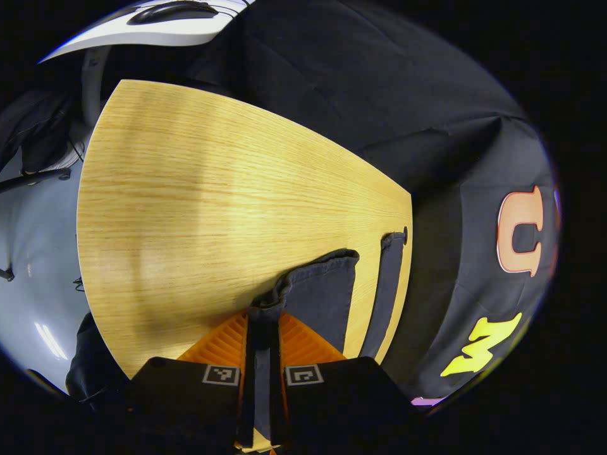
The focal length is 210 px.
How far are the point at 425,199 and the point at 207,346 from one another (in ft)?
2.331

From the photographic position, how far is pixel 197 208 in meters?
0.105

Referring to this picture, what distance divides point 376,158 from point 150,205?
758 millimetres

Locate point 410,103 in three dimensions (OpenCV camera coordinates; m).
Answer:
(0.349, -0.417, 0.438)

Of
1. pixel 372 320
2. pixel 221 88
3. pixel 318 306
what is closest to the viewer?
pixel 318 306

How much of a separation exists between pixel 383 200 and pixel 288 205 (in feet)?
0.866

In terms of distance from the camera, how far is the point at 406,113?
1.581 feet

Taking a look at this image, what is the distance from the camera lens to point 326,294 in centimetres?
19.8

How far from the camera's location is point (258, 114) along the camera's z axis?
14.5cm

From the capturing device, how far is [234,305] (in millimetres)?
126

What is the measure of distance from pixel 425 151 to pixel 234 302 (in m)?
0.719

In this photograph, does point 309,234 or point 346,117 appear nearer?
point 309,234

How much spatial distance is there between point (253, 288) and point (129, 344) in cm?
10.0

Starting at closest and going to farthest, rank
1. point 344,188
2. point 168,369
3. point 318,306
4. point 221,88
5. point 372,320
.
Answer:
1. point 168,369
2. point 318,306
3. point 344,188
4. point 372,320
5. point 221,88

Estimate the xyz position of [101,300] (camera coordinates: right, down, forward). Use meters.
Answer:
(-0.102, 0.044, 0.058)

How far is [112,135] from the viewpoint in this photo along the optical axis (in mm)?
59

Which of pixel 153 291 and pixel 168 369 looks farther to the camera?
pixel 153 291

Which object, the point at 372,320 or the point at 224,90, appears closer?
the point at 372,320

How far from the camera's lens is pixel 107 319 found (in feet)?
0.189

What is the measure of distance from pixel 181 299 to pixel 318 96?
699 mm

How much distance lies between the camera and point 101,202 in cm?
6.0

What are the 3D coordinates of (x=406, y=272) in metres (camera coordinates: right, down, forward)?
(0.337, 0.156, 0.579)

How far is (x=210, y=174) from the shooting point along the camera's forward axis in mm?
111
